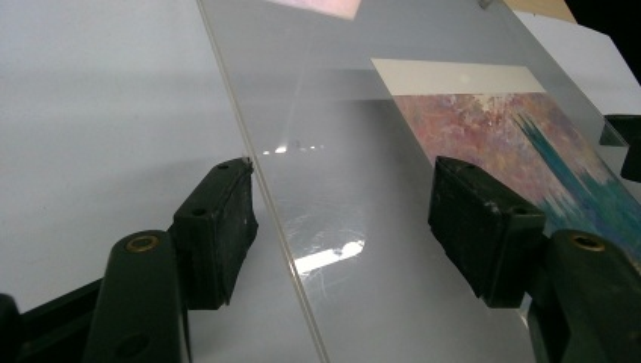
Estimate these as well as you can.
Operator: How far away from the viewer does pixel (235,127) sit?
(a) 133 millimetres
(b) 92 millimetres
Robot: a
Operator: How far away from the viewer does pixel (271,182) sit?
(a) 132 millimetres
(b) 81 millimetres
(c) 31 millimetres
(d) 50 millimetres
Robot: a
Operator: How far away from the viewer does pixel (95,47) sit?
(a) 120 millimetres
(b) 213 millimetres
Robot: a
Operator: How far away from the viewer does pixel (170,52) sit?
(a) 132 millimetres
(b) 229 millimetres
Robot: a
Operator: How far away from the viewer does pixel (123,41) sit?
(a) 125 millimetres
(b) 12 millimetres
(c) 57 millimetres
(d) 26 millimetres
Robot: a
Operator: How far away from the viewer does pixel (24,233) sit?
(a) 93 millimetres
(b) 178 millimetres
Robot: a
